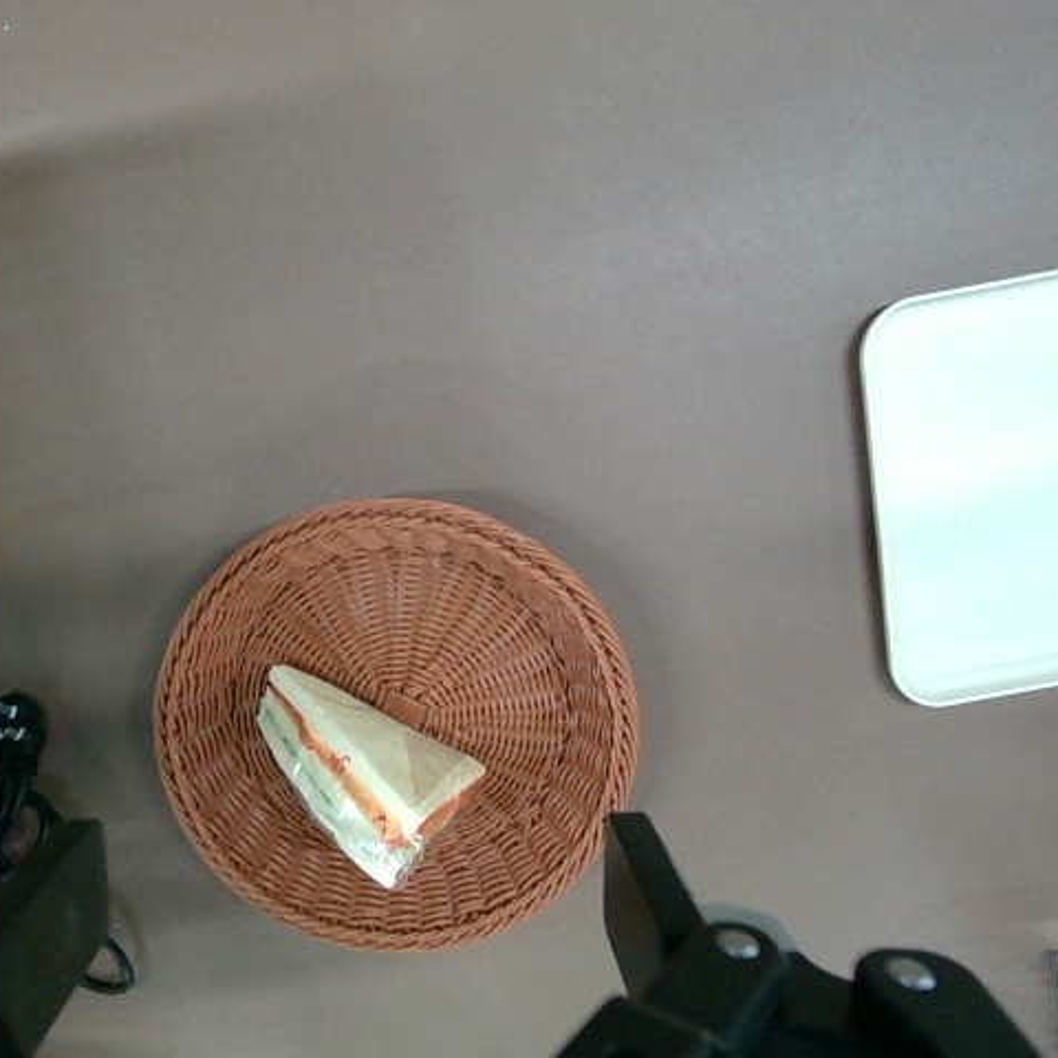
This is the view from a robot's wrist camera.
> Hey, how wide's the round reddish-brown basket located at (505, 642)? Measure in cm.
Approximately 29.2 cm.
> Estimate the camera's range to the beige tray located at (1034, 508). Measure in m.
Approximately 0.542 m.
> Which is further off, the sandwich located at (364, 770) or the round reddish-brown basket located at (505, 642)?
The round reddish-brown basket.
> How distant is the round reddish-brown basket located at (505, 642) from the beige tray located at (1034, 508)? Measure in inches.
Approximately 13.7 in.
